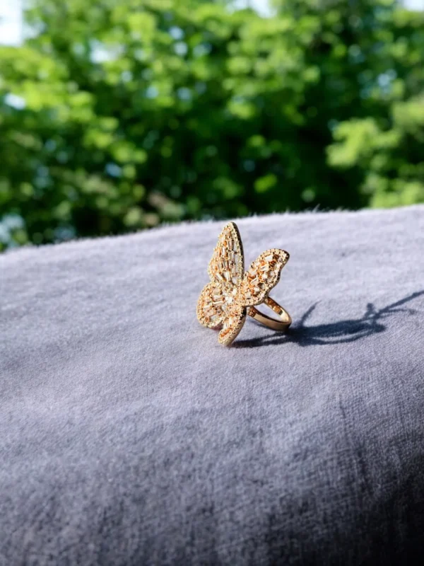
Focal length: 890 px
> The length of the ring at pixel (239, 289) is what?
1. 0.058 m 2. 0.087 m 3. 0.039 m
3
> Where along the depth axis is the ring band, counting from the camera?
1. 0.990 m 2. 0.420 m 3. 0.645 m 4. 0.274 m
4
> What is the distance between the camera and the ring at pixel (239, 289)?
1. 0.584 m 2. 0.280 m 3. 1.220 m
2
